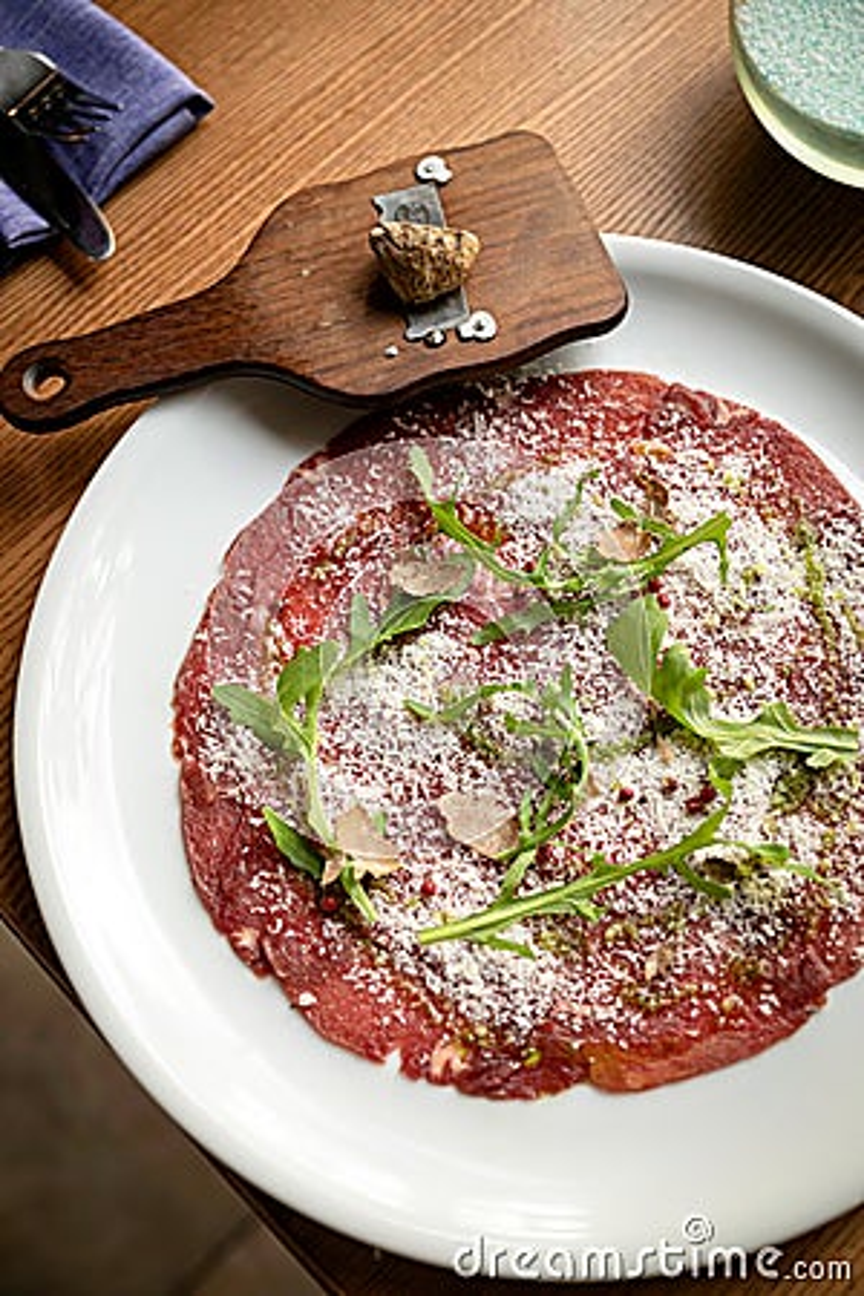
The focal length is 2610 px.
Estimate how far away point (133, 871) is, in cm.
78.1
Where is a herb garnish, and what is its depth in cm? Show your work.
Pixel: (600, 882)
Opposite edges: (419, 940), (784, 848)
Span in pixels = √((784 - 419)² + (940 - 848)²) = 376 px
Real span ≈ 11.0 cm
Depth = focal length · real span / span in pixels = 2610 · 11.0 / 376 = 76.4 cm
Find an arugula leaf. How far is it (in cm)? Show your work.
Pixel: (303, 718)
Opposite edges: (280, 851), (364, 597)
Span in pixels = √((364 - 280)² + (851 - 597)²) = 268 px
Real span ≈ 8.0 cm
Depth = focal length · real span / span in pixels = 2610 · 8.0 / 268 = 77.9 cm
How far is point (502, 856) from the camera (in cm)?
77.6
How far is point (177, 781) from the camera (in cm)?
79.2
